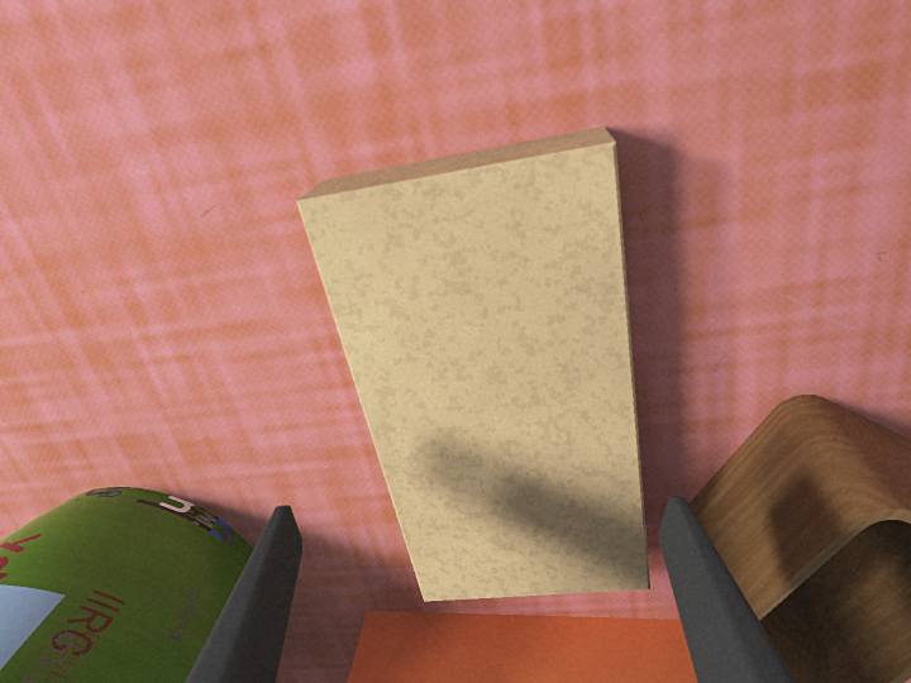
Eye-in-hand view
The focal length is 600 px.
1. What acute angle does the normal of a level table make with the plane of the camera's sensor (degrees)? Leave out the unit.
62
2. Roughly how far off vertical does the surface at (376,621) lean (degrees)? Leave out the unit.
0
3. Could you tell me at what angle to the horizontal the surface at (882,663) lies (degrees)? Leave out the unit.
90
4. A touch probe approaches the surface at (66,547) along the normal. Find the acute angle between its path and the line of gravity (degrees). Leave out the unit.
81
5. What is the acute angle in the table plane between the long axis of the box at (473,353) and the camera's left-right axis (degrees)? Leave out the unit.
79
